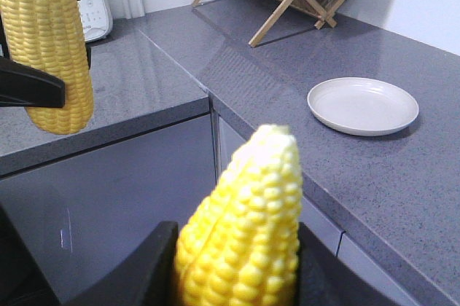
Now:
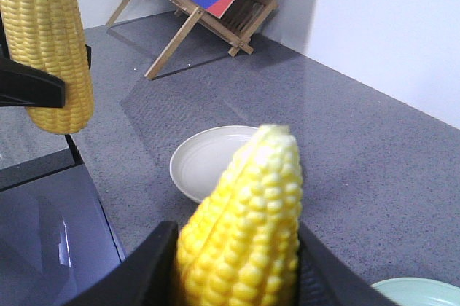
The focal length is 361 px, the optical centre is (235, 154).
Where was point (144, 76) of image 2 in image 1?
[247, 44]
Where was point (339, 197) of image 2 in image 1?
[449, 129]
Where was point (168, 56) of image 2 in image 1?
[268, 26]
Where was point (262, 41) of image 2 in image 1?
[340, 17]
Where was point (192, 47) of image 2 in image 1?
[278, 22]
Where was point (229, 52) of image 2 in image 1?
[315, 25]
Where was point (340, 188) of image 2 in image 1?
[448, 124]
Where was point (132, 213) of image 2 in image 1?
hidden
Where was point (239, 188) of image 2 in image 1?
moved
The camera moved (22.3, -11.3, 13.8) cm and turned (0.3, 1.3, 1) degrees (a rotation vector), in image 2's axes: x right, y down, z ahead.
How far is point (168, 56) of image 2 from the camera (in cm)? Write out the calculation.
Same point in image 1: (268, 26)
Lens distortion: small
Without the rotation = (268, 26) rotated by (-0.3, -1.3, -1) degrees = (257, 28)
Parallax in x = 257 - 168 = 89 px
Pixels from centre = 257 - 235 = 22 px
Depth = (focal length * move right - pixels from centre * move ahead) / parallax = (361 * 22.3 - 22 * 13.8) / 89 = (8050.3 - 303.6) / 89 = 7746.7 / 89 = 87.0 cm
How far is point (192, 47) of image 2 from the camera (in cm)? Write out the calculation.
Same point in image 1: (278, 22)
Lens distortion: small
Without the rotation = (278, 22) rotated by (-0.3, -1.3, -1) degrees = (267, 24)
Parallax in x = 267 - 192 = 75 px
Pixels from centre = 267 - 235 = 32 px
Depth = (focal length * move right - pixels from centre * move ahead) / parallax = (361 * 22.3 - 32 * 13.8) / 75 = (8050.3 - 441.6) / 75 = 7608.7 / 75 = 101.4 cm
